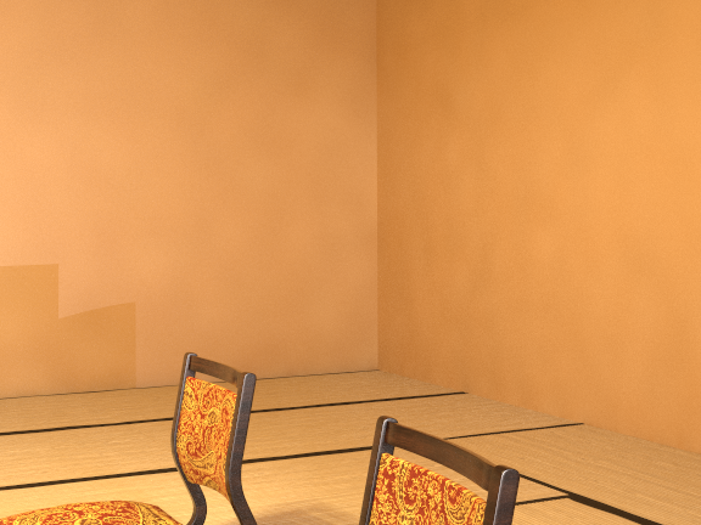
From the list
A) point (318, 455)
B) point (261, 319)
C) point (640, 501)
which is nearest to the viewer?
point (640, 501)

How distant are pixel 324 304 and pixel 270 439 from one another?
195cm

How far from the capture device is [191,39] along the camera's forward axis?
595cm

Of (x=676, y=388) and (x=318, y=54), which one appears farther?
(x=318, y=54)

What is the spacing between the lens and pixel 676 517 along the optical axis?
130 inches

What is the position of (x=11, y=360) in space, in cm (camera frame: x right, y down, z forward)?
(-176, 51, 557)

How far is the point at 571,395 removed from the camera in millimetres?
4886

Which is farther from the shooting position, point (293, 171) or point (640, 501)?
point (293, 171)

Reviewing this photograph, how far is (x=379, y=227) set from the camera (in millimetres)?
6490

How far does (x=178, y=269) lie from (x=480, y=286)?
1.68 m

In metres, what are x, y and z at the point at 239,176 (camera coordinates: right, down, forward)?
(-0.63, -0.48, 6.10)

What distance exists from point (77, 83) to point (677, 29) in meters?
3.06

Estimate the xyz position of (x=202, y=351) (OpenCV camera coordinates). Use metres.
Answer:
(-0.83, 0.50, 6.04)

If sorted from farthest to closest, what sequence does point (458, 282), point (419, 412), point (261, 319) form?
point (261, 319)
point (458, 282)
point (419, 412)

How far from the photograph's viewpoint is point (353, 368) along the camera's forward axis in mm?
6472

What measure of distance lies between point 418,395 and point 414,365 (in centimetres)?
57

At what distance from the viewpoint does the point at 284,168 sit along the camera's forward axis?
6227mm

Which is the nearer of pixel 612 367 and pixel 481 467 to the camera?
pixel 481 467

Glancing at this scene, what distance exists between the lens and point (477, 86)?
18.1 ft

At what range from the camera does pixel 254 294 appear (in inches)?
243

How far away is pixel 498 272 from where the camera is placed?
538 cm

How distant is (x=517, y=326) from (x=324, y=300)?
148cm

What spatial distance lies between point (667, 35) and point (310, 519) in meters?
2.40
